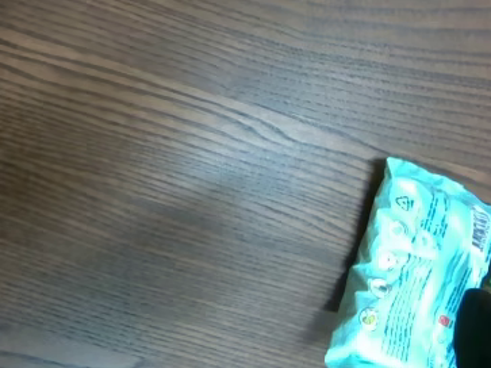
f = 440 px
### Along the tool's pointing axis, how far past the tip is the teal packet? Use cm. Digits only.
13.6

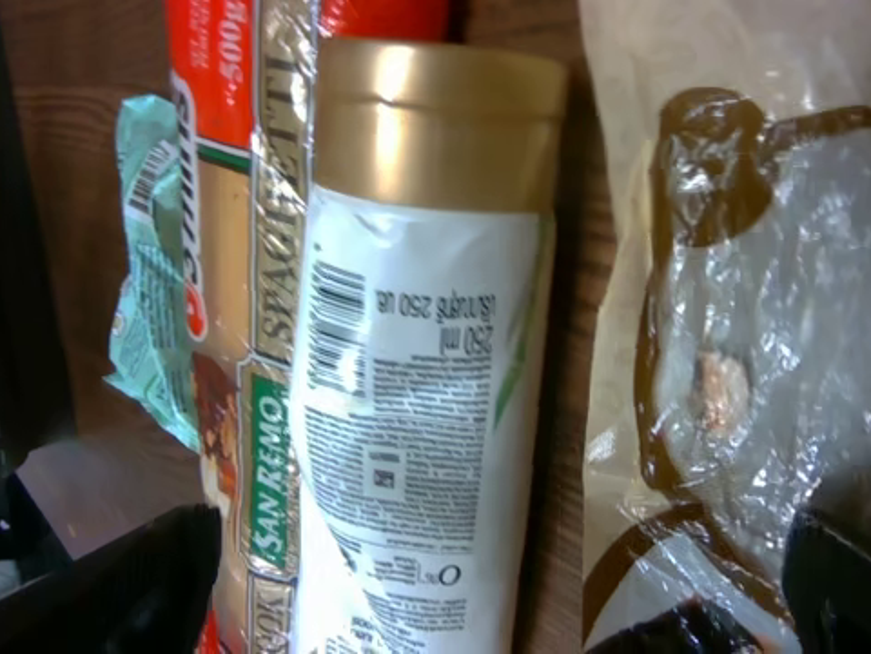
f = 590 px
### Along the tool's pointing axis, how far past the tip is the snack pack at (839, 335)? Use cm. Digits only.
1.8

